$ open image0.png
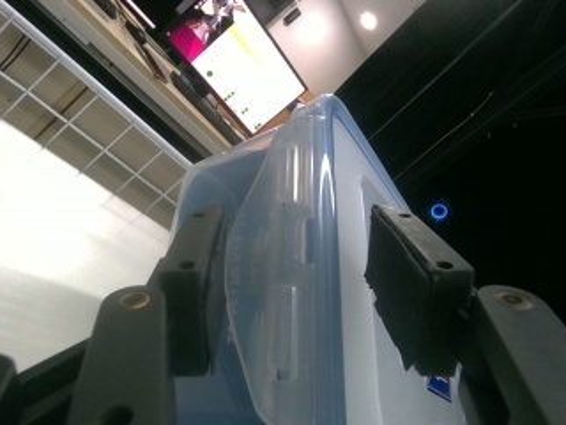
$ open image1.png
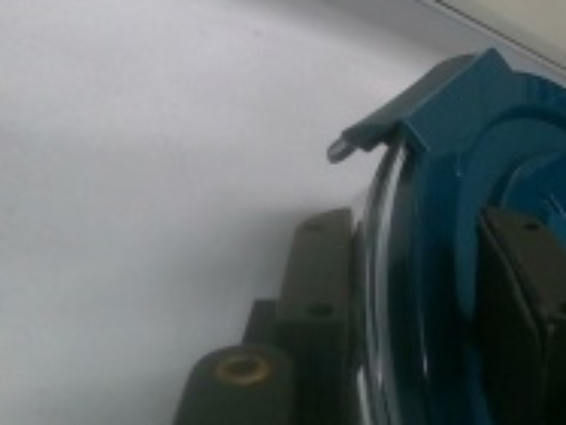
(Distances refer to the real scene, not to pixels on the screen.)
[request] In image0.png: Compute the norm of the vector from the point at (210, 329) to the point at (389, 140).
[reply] 1.34 meters
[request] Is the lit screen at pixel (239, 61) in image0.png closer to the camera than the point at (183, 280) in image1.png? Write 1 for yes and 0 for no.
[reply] 0
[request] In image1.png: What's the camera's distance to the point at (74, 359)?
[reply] 0.13 meters
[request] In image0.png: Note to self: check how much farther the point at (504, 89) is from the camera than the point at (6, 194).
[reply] 1.16 meters
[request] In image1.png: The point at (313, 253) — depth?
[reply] 0.09 meters
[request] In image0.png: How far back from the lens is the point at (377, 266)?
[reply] 0.10 meters
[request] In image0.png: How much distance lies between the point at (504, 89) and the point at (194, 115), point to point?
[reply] 1.07 meters
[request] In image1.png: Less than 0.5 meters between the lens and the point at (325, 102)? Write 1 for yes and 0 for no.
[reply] 1
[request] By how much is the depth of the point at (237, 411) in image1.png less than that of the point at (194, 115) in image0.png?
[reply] 1.33 meters
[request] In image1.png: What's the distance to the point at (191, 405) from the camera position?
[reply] 0.07 meters
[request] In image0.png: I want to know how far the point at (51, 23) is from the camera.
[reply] 0.75 meters
